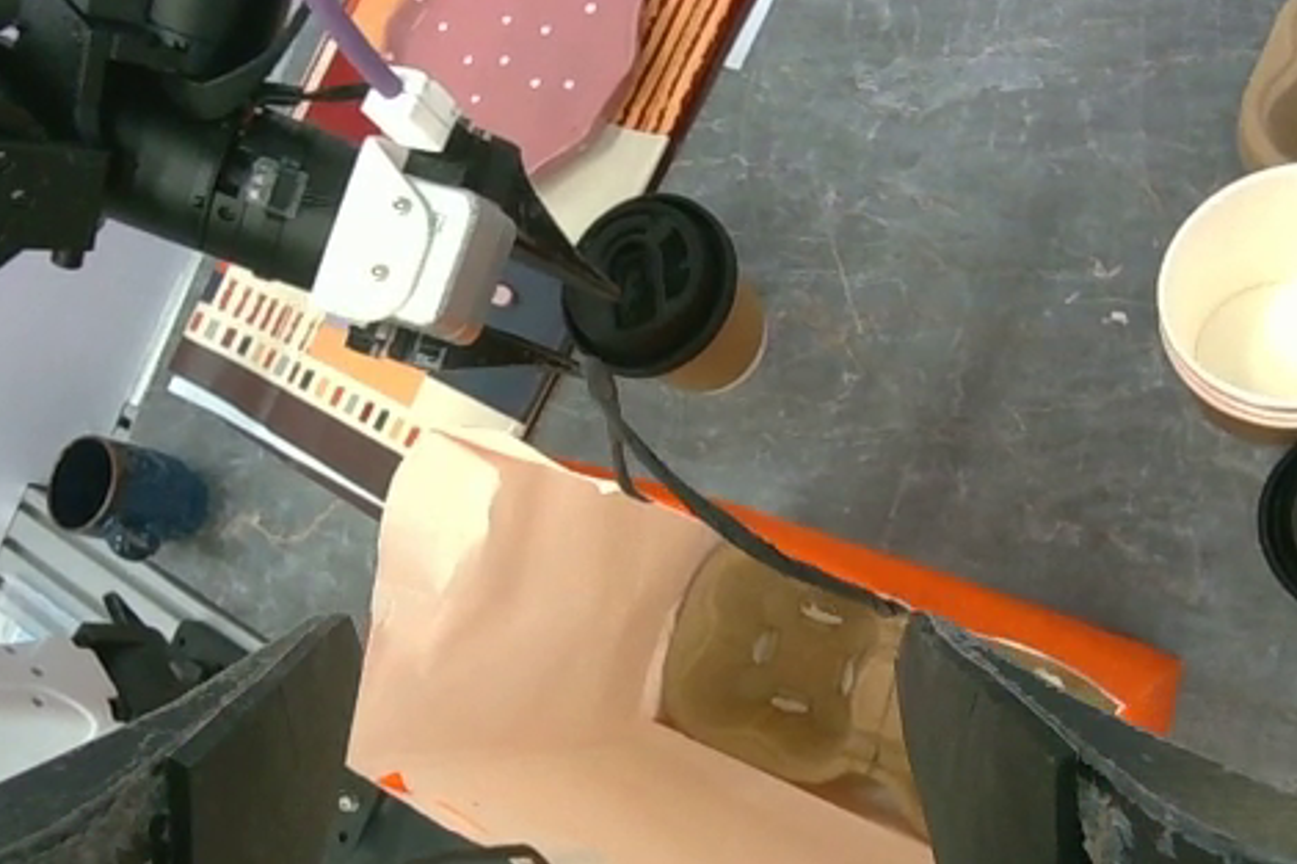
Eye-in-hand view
Does the blue mug fit in 26 mm of space side to side?
Answer: no
The blue mug — how long is it in mm?
Answer: 97
Taking depth into account, what's the distance between the pink dotted plate @ (x=520, y=15) and the striped placemat @ (x=310, y=398) in mm?
Answer: 280
